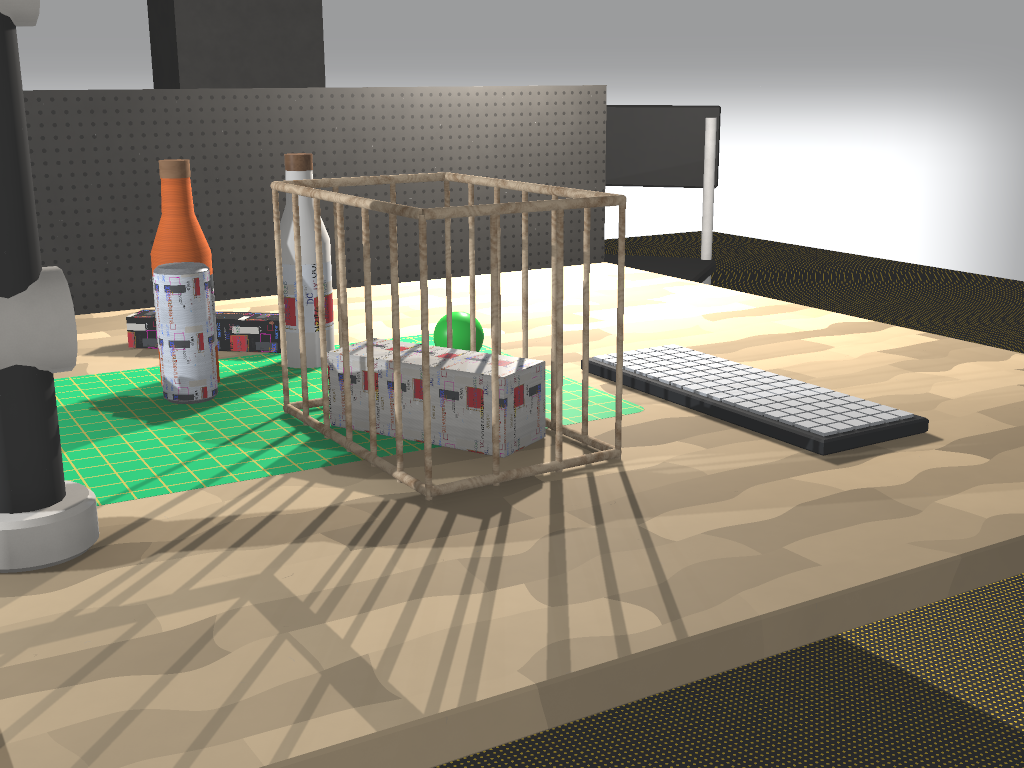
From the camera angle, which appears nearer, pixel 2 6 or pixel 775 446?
pixel 2 6

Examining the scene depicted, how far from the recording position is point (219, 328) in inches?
54.59

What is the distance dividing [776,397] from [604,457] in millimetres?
226

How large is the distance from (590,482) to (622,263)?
17.7 cm

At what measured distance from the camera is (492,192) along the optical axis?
1.930m

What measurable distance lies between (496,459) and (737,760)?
3.015 feet

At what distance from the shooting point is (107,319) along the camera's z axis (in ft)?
5.192

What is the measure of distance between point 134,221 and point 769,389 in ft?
3.120

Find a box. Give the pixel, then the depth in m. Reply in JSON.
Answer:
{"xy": [449, 396], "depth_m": 1.012}

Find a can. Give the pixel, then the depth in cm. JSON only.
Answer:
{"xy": [186, 332], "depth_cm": 114.6}

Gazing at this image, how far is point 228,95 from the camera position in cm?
167.7

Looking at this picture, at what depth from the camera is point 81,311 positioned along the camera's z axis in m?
1.636

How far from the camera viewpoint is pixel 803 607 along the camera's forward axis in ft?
2.360

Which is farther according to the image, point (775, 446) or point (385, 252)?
point (385, 252)

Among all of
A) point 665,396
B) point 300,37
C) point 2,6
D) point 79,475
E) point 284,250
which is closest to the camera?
point 2,6

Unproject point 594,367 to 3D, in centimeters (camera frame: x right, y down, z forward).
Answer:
(8.8, -1.8, 126.9)

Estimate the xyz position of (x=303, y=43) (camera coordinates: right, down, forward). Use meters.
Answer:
(-0.620, -1.012, 3.521)

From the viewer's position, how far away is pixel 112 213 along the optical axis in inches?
64.17

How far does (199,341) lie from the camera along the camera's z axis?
3.785 feet
